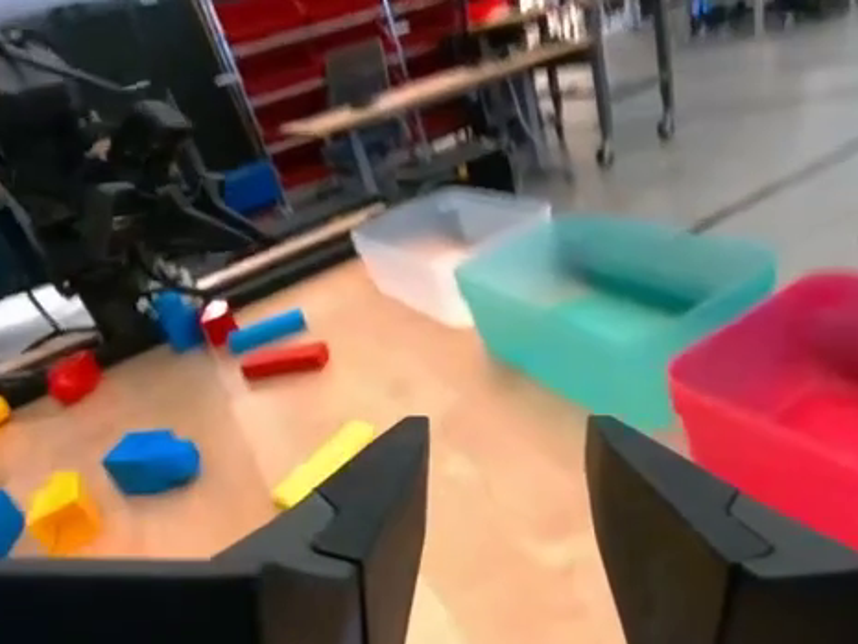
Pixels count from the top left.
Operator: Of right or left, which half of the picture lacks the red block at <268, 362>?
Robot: right
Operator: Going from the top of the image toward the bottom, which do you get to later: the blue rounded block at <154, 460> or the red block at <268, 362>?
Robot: the blue rounded block
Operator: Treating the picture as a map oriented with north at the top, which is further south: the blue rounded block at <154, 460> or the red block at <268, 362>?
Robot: the blue rounded block
